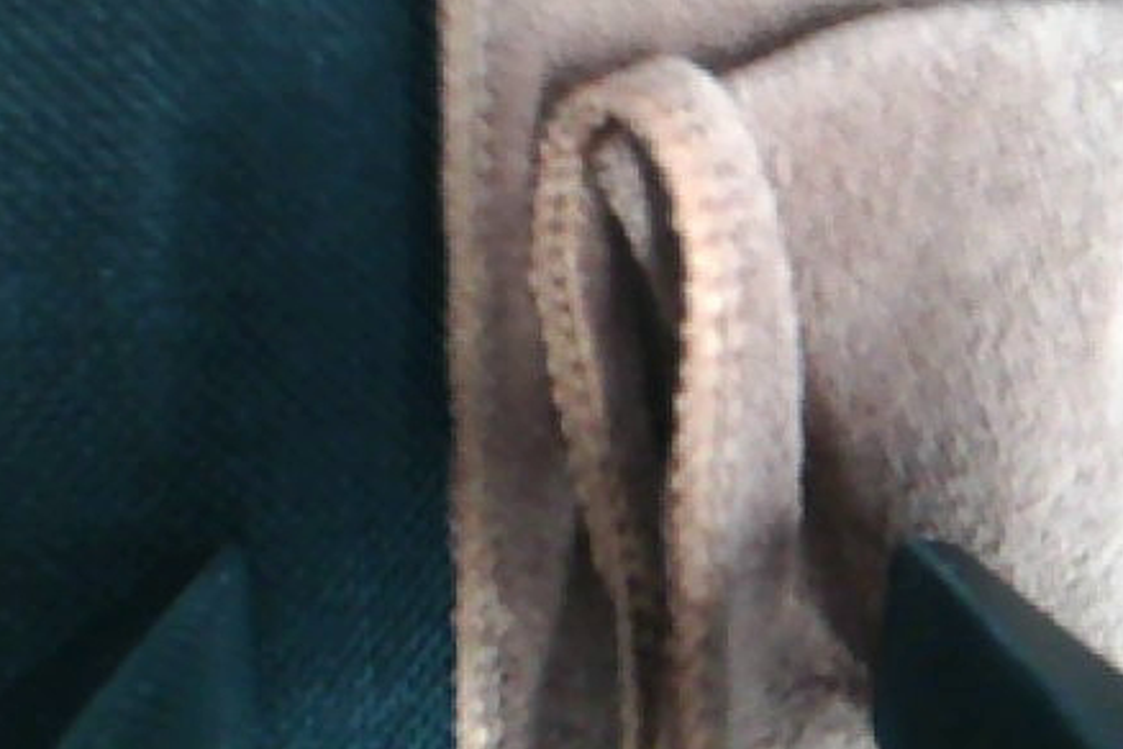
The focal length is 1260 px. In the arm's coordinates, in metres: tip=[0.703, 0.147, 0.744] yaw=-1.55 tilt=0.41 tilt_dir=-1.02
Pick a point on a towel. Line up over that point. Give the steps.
Towel: at (919, 168)
Going straight down, the gripper lands at: (540, 610)
Offset right in the image ≈ 0.041 m
Offset up in the image ≈ 0.044 m
Image right, in the arm's axes = (cos(yaw), sin(yaw)) = (cos(-1.55), sin(-1.55)) = (0.021, -1.000)
Image up, in the arm's axes = (-sin(yaw), cos(yaw)) = (1.000, 0.021)
Move = offset right × image right + offset up × image up = 0.041 × (0.021, -1.000) + 0.044 × (1.000, 0.021) = (0.045, -0.040) m
New position = tip + move = (0.703, 0.147) + (0.045, -0.040) = (0.748, 0.107) m
Distance to move = √(0.045² + (-0.040)²) = 0.060 m
Lined up before the move (within 0.02 m)? 0.060 ≥ 0.02, so no
